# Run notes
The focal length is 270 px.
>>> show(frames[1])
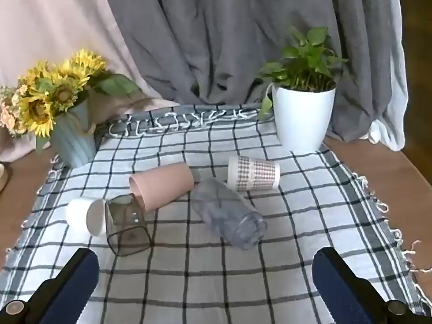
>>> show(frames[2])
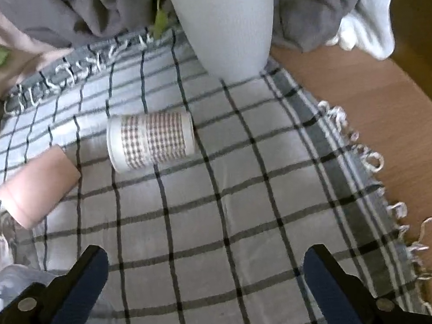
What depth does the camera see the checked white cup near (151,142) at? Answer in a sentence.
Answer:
I'd say 11 inches.
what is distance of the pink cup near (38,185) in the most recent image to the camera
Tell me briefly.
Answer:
Somewhere near 12 inches.
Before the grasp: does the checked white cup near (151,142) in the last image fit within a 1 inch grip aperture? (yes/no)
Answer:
No
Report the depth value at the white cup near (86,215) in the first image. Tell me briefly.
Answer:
Somewhere near 17 inches.
